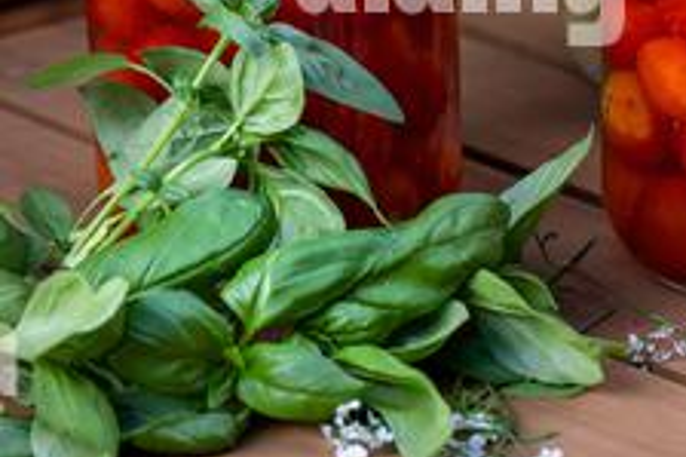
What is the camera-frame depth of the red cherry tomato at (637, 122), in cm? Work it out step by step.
Opposite edges: (607, 74), (655, 162)
Actual span across the view ≈ 2.8 cm
Apparent span = √((655 - 607)² + (162 - 74)²) = 100 px
Focal length ≈ 4030 px
Distance from the camera = focal length × actual span / apparent span = 4030 × 2.8 / 100 = 112.8 cm
